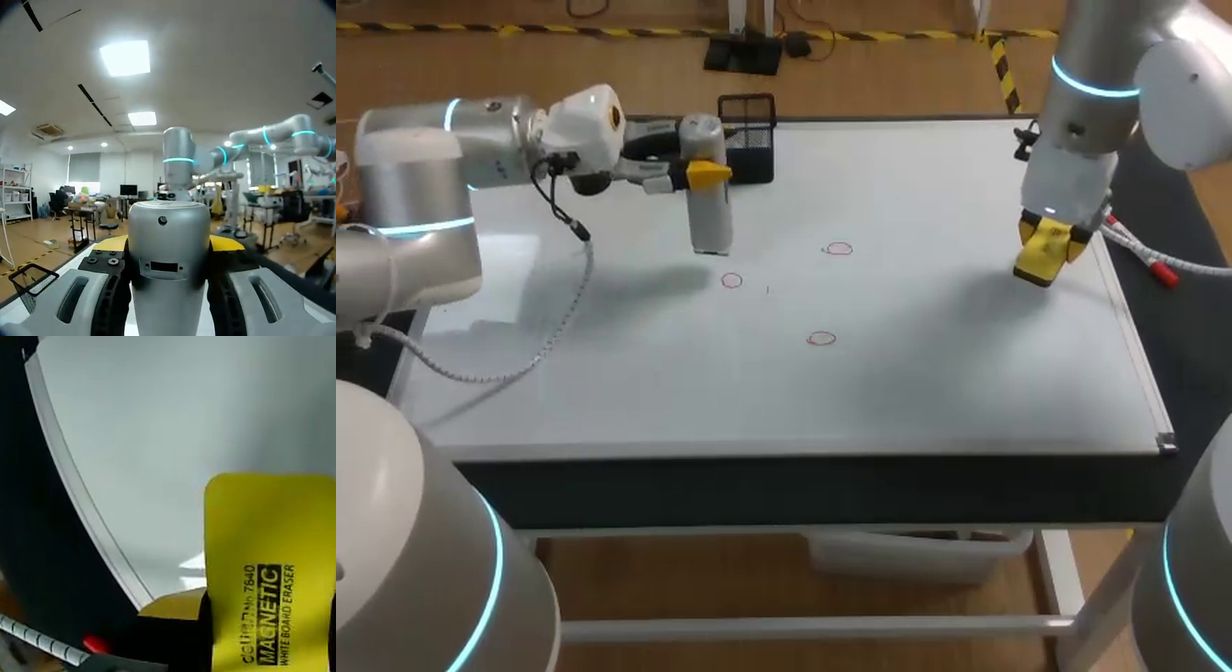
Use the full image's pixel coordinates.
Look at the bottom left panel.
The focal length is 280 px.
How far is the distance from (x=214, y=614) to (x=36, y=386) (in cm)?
22.0

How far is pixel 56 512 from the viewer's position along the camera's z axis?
0.213 m

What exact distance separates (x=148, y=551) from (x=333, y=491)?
0.131 metres

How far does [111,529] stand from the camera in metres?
0.194

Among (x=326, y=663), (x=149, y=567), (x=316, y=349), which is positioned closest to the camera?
(x=326, y=663)

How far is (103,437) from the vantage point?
188mm

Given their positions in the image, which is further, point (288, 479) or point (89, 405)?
point (89, 405)

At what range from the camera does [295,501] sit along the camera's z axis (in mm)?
81

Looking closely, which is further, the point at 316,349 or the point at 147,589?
the point at 147,589

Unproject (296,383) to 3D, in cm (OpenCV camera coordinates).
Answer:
(7.1, -7.0, 13.9)

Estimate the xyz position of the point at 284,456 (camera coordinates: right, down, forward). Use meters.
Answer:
(0.065, -0.027, 0.147)

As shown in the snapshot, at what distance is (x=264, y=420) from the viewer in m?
0.148

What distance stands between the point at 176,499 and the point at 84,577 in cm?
10.3

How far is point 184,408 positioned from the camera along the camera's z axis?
165 mm

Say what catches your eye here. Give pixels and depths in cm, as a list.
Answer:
- yellow eraser (273,545): 8.4 cm

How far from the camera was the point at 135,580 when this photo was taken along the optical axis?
0.631 feet

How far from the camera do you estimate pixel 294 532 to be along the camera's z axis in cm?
8.2

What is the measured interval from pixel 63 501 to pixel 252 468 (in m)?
0.143
